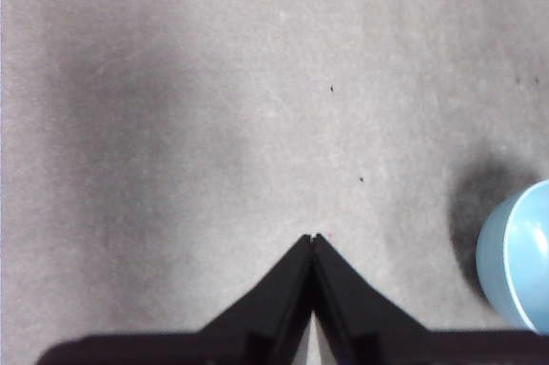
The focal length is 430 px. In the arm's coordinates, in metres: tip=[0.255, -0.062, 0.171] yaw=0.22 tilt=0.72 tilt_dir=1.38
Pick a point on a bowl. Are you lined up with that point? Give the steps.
Bowl: pixel (542, 250)
Spot straight below the gripper: (226, 280)
Error right in the picture ≈ 0.265 m
Error up in the picture ≈ 0.026 m
Picture right, in the arm's axes = (cos(yaw), sin(yaw)) = (cos(0.22), sin(0.22)) = (0.976, 0.218)
Picture up, in the arm's axes = (-sin(yaw), cos(yaw)) = (-0.218, 0.976)
Move = error right * picture right + error up * picture up = 0.265 * (0.976, 0.218) + 0.026 * (-0.218, 0.976) = (0.253, 0.083) m
Target = tip + move = (0.255, -0.062) + (0.253, 0.083) = (0.508, 0.021) m
Length of the move = sqrt(0.253^2 + 0.083^2) = 0.266 m
Lined up (within 0.02 m)? 0.266 >= 0.02, so no
